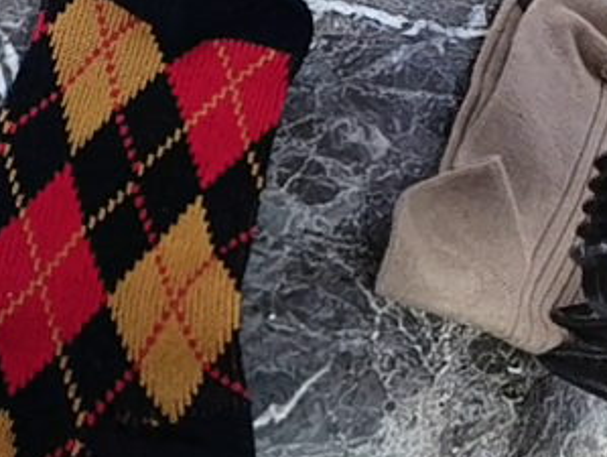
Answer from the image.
### Using depth, how far is the spot at pixel 226,108 from the spot at pixel 581,74?
about 14.5 cm

### What's the distance from my viewpoint to the spot at pixel 301,431?
about 19.0 cm

### Could you check which is nearer to the camera, the spot at pixel 226,108 or the spot at pixel 49,364?
the spot at pixel 49,364

### Work out how far the spot at pixel 581,74 is from the camera's viewpoint.
about 25.2 cm

### Tell me if the spot at pixel 396,228 is nearer to the camera than 49 cm.
yes

### Depth reading at the spot at pixel 340,336?
about 20.1 cm

